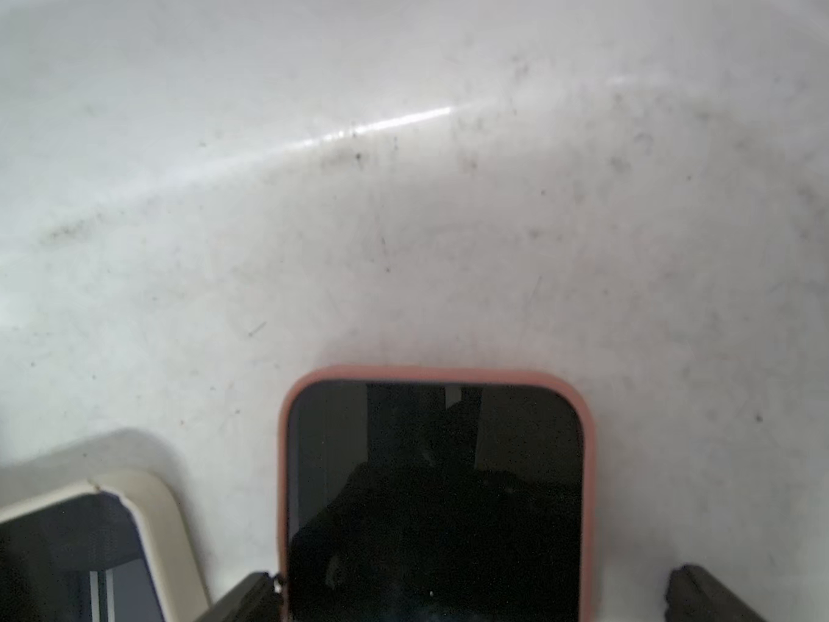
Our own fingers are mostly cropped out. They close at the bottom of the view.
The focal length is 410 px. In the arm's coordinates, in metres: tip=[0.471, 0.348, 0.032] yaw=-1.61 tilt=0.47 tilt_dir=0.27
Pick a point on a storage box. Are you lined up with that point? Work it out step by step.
Storage box: pixel (526, 189)
Where the gripper would land: (474, 593)
Offset right in the image: about 0.012 m
Offset up in the image: about 0.087 m
Image right, in the arm's axes = (cos(yaw), sin(yaw)) = (cos(-1.61), sin(-1.61)) = (-0.039, -0.999)
Image up, in the arm's axes = (-sin(yaw), cos(yaw)) = (0.999, -0.039)
Move = offset right * image right + offset up * image up = 0.012 * (-0.039, -0.999) + 0.087 * (0.999, -0.039) = (0.086, -0.015) m
Goal = tip + move = (0.471, 0.348) + (0.086, -0.015) = (0.557, 0.333) m
Length of the move = sqrt(0.086^2 + (-0.015)^2) = 0.087 m
Lined up (within 0.02 m)? 0.087 >= 0.02, so no
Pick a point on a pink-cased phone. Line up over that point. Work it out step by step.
Pink-cased phone: pixel (434, 506)
Where the gripper would land: (474, 593)
Offset right in the image: about -0.009 m
Offset up in the image: about 0.019 m
Image right, in the arm's axes = (cos(yaw), sin(yaw)) = (cos(-1.61), sin(-1.61)) = (-0.039, -0.999)
Image up, in the arm's axes = (-sin(yaw), cos(yaw)) = (0.999, -0.039)
Move = offset right * image right + offset up * image up = -0.009 * (-0.039, -0.999) + 0.019 * (0.999, -0.039) = (0.019, 0.008) m
Goal = tip + move = (0.471, 0.348) + (0.019, 0.008) = (0.490, 0.356) m
Length of the move = sqrt(0.019^2 + 0.008^2) = 0.021 m
Lined up to begin with (within 0.02 m)? 0.021 >= 0.02, so no
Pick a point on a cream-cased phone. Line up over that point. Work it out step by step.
Cream-cased phone: pixel (50, 569)
Where the gripper would land: (474, 593)
Offset right in the image: about -0.112 m
Offset up in the image: about -0.002 m
Image right, in the arm's axes = (cos(yaw), sin(yaw)) = (cos(-1.61), sin(-1.61)) = (-0.039, -0.999)
Image up, in the arm's axes = (-sin(yaw), cos(yaw)) = (0.999, -0.039)
Move = offset right * image right + offset up * image up = -0.112 * (-0.039, -0.999) + (-0.002) * (0.999, -0.039) = (0.002, 0.112) m
Goal = tip + move = (0.471, 0.348) + (0.002, 0.112) = (0.473, 0.460) m
Length of the move = sqrt(0.002^2 + 0.112^2) = 0.112 m
Lined up to begin with (within 0.02 m)? 0.112 >= 0.02, so no
